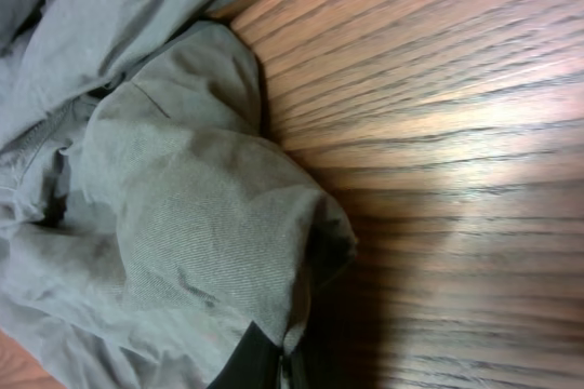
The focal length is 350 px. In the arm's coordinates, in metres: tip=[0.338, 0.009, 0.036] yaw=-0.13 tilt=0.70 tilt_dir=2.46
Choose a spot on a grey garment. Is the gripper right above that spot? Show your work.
Grey garment: pixel (200, 254)
Spot straight below the gripper: (354, 276)
Gap right in the image ~ -0.022 m
Gap up in the image ~ 0.017 m
Image right, in the arm's axes = (cos(yaw), sin(yaw)) = (cos(-0.13), sin(-0.13)) = (0.992, -0.130)
Image up, in the arm's axes = (-sin(yaw), cos(yaw)) = (0.130, 0.992)
Move = gap right * image right + gap up * image up = -0.022 * (0.992, -0.130) + 0.017 * (0.130, 0.992) = (-0.020, 0.020) m
Target = tip + move = (0.338, 0.009) + (-0.020, 0.020) = (0.318, 0.029) m
Length of the move = sqrt((-0.020)**2 + 0.020**2) = 0.028 m
Lined up (within 0.02 m)? 0.028 >= 0.02, so no
